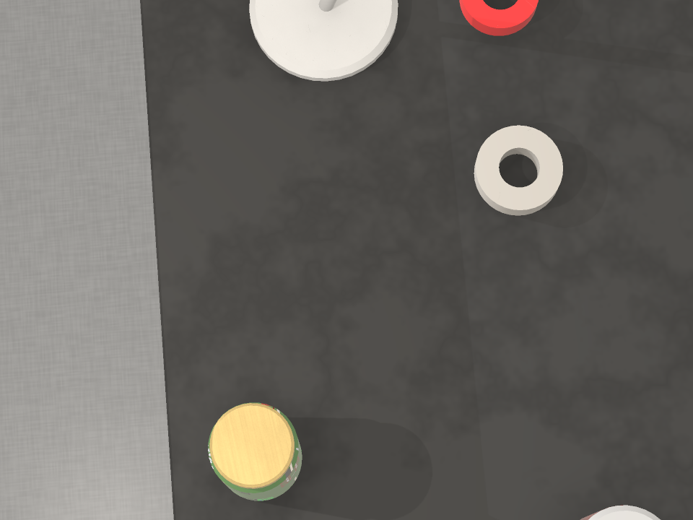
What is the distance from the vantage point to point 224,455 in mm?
1243

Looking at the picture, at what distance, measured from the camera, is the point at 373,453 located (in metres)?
1.356

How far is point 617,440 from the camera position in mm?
1357

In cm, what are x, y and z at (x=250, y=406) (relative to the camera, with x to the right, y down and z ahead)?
(-6.8, 10.3, 125.0)

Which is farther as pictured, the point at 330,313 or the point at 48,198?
the point at 48,198

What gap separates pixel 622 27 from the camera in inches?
56.00

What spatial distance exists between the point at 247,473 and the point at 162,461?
0.906 m

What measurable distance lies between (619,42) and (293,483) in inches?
17.24

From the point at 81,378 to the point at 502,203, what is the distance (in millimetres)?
912

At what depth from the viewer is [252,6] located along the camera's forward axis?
141.1 centimetres

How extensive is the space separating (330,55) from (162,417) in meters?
0.846

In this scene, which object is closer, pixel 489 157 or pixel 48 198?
pixel 489 157

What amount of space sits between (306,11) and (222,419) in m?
0.354

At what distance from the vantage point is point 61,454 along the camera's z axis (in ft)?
6.990

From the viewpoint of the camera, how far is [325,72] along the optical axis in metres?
1.399

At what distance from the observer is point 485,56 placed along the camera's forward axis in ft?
4.652

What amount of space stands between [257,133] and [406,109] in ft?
0.396

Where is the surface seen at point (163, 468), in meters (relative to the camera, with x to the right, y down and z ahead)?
(-0.220, 0.251, 2.127)

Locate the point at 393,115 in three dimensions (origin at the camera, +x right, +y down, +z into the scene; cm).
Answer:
(3.8, -11.5, 140.9)

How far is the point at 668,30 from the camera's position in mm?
1422
